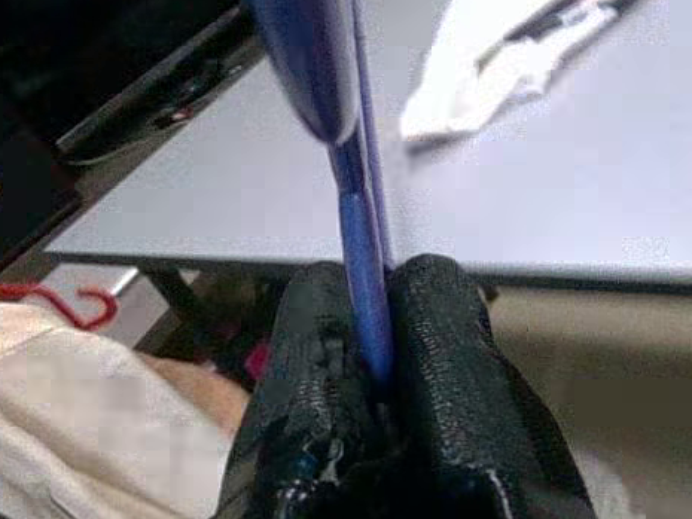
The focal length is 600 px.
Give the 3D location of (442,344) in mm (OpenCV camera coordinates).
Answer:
(11, 10, 69)

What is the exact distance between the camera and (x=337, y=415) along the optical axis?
6.1cm

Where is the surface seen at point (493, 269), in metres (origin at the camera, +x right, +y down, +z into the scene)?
(0.076, 0.005, 0.310)

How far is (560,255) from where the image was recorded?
301 millimetres

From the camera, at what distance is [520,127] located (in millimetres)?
415

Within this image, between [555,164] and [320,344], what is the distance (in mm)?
339

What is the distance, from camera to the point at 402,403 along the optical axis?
6.8 cm

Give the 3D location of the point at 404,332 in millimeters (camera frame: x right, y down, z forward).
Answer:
(7, 9, 73)

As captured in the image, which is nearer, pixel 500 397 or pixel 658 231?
pixel 500 397

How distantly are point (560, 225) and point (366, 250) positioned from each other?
0.27 m

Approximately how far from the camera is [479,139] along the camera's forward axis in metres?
0.42

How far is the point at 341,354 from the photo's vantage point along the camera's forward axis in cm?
6.8

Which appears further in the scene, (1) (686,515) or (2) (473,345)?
(1) (686,515)

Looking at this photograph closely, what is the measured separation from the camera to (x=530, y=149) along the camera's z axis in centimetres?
39.3

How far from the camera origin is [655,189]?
0.32 m

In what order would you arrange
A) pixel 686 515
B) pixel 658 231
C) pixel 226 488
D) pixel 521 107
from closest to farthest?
pixel 226 488 < pixel 658 231 < pixel 521 107 < pixel 686 515

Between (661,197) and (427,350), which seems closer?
(427,350)

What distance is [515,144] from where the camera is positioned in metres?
0.40

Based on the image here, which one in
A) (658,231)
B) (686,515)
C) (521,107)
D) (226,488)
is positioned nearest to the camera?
(226,488)

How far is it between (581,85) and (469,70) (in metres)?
0.09

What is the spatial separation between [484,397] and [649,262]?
251 mm

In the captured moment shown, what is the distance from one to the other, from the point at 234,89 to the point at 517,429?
2.440 ft
